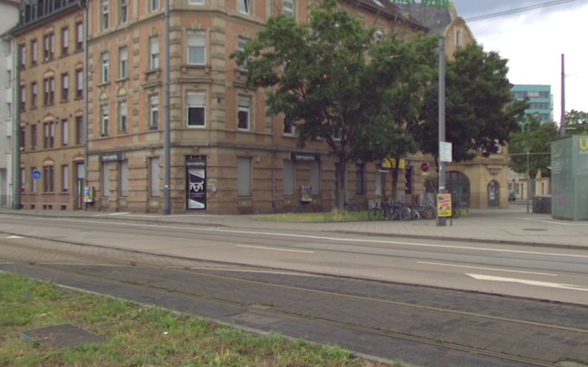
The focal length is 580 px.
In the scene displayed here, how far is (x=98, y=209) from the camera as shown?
40.0 metres

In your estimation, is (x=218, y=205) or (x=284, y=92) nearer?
(x=284, y=92)

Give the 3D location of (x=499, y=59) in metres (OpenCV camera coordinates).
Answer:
(13.80, -8.09, 37.93)

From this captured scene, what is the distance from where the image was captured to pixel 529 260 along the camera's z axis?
42.3 feet

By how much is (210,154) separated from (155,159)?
3.84 m

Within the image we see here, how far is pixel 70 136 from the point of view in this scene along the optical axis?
141 feet

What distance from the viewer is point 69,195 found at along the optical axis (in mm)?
42795

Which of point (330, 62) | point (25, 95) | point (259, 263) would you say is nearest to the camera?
point (259, 263)

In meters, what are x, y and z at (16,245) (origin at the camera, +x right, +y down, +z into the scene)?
(-8.07, 1.75, 17.39)

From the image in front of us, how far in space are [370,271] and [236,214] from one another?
79.9 ft

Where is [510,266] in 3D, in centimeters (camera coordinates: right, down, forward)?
(448, 167, 1175)

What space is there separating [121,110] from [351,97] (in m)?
16.1

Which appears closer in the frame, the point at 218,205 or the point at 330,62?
the point at 330,62

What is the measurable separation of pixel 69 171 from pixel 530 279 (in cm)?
3887

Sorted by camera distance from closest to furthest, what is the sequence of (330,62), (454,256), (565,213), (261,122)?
(454,256) → (330,62) → (565,213) → (261,122)

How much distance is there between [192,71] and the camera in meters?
33.8

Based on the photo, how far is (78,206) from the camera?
4251 cm

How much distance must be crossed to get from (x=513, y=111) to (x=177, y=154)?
2479 cm

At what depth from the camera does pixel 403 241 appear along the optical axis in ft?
60.1

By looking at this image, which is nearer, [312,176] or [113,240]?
[113,240]

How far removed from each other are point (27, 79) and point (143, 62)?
56.8 ft

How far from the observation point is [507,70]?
37.1m

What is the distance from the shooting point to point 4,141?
50.9m
